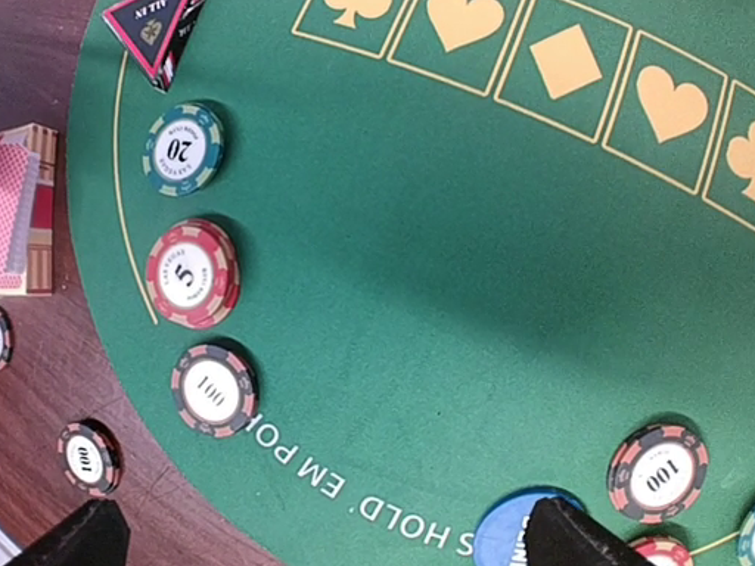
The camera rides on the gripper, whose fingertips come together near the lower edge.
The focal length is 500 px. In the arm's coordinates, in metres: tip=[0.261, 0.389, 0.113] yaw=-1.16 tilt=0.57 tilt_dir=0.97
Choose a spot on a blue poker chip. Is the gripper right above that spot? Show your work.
Blue poker chip: at (185, 140)
Spot straight below the gripper: (406, 425)
Error right in the picture ~ -0.088 m
Error up in the picture ~ 0.117 m
Picture right, in the arm's axes = (cos(yaw), sin(yaw)) = (cos(-1.16), sin(-1.16)) = (0.399, -0.917)
Picture up, in the arm's axes = (-sin(yaw), cos(yaw)) = (0.917, 0.399)
Move = error right * picture right + error up * picture up = -0.088 * (0.399, -0.917) + 0.117 * (0.917, 0.399) = (0.072, 0.127) m
Target = tip + move = (0.261, 0.389) + (0.072, 0.127) = (0.333, 0.516) m
Distance to move = sqrt(0.072**2 + 0.127**2) = 0.146 m
Lined up (within 0.02 m)? 0.146 >= 0.02, so no
